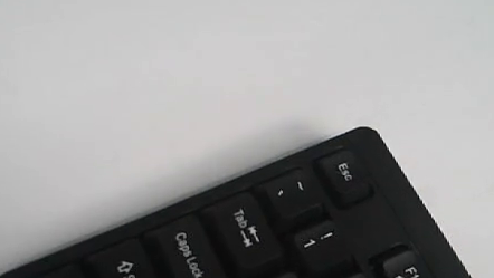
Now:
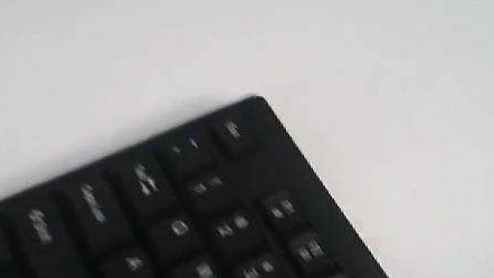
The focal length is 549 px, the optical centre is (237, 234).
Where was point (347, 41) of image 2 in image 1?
[460, 64]
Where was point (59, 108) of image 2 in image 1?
[139, 130]
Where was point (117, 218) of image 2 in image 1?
[216, 274]
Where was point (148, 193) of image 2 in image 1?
[249, 245]
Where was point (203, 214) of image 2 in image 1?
[313, 275]
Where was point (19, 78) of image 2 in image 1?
[94, 91]
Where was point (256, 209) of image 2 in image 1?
[374, 273]
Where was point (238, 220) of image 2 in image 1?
out of view
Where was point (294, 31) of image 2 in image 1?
[400, 49]
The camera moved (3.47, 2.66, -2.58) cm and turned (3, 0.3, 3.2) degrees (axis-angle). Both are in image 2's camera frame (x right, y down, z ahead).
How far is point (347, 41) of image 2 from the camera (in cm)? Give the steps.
Match in image 1: (460, 64)
Lens distortion: small
Without the rotation = (460, 64) rotated by (-3, -0.3, -3.2) degrees = (444, 84)
Disparity in x = 444 − 347 = 97 px
Pixels from centre = 444 − 237 = 207 px
Depth = (focal length × move right − pixels from centre × move ahead) / disparity = (549 × 3.47 − 207 × (-2.58)) / 97 = (1905.03 − (-534.06)) / 97 = 2439.09 / 97 = 25.1 cm
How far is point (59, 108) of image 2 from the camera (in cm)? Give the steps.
Match in image 1: (139, 130)
Lens distortion: small
Without the rotation = (139, 130) rotated by (-3, -0.3, -3.2) degrees = (132, 165)
Disparity in x = 132 − 59 = 73 px
Pixels from centre = 132 − 237 = -105 px
Depth = (focal length × move right − pixels from centre × move ahead) / disparity = (549 × 3.47 − (-105) × (-2.58)) / 73 = (1905.03 − 270.9) / 73 = 1634.13 / 73 = 22.4 cm
